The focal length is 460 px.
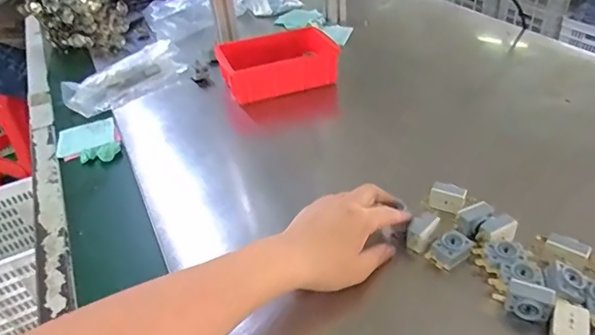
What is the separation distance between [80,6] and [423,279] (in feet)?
3.110

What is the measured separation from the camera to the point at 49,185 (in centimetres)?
66.7

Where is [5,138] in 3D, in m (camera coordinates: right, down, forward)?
(-1.317, -0.132, 2.064)

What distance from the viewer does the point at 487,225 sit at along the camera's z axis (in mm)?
489

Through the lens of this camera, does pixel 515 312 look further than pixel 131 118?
No

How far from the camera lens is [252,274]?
36.4 centimetres

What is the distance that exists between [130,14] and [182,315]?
3.100 feet

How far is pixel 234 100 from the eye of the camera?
2.602 ft

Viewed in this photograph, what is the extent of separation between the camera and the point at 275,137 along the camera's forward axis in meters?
0.796

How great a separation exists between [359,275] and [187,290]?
0.170 m

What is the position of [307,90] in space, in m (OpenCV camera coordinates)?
(0.017, -0.136, 0.806)

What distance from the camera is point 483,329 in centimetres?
42.7

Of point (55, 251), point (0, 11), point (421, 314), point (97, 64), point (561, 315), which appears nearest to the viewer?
point (561, 315)

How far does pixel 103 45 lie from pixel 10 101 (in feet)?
3.614

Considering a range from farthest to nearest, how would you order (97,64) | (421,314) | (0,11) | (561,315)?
1. (0,11)
2. (97,64)
3. (421,314)
4. (561,315)

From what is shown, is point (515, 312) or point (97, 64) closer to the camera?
point (515, 312)

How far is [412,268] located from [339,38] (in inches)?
25.16

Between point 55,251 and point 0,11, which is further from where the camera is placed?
point 0,11

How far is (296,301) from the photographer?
45.8 centimetres

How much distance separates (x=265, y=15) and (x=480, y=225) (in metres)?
0.860

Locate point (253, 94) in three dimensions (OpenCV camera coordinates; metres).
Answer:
(-0.074, -0.123, 0.773)

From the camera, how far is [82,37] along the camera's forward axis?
1047 millimetres

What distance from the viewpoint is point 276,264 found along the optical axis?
0.377m
